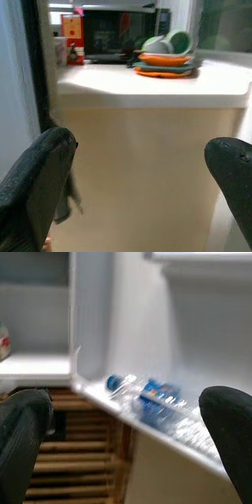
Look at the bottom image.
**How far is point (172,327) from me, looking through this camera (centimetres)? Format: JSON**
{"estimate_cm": 33.1}

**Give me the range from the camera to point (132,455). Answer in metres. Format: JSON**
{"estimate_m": 0.637}

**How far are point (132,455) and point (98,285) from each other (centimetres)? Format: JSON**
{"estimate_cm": 43.9}

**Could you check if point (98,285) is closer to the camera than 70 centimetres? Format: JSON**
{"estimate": true}

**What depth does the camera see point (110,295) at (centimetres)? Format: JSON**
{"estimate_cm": 39.1}

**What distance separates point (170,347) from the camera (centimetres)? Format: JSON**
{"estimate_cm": 34.0}

